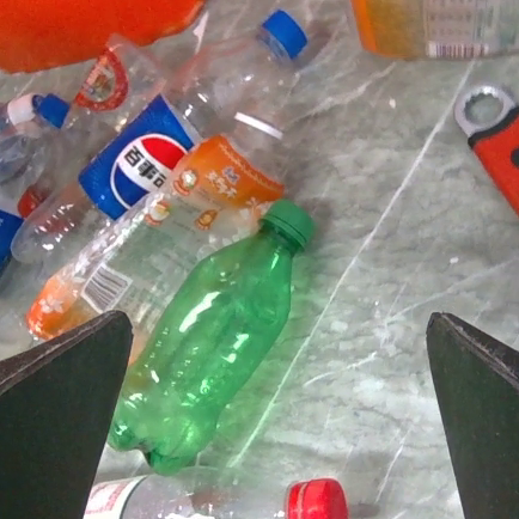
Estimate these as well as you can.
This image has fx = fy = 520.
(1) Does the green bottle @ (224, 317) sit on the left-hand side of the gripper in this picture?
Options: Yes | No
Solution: Yes
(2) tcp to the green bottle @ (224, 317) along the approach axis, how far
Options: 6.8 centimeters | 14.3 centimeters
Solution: 6.8 centimeters
